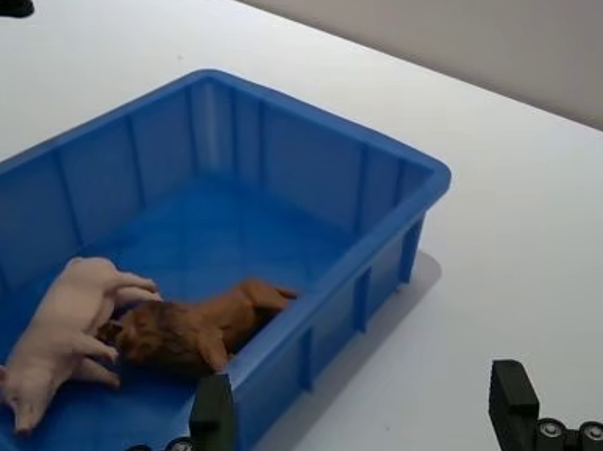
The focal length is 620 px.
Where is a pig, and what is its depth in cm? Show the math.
Pixel: (57, 351)
Edge pixels: (15, 415), (136, 274)
Apparent span = √((136 − 15)² + (415 − 274)²) = 186 px
True span ≈ 8.3 cm
Depth = focal length × true span / apparent span = 620 × 8.3 / 186 = 27.7 cm
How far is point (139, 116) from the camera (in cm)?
35.2
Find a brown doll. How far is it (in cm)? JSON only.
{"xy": [178, 337], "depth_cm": 27.6}
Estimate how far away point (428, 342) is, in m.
0.329
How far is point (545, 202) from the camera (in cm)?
43.2
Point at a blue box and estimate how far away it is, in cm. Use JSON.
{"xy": [216, 181], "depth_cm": 41.1}
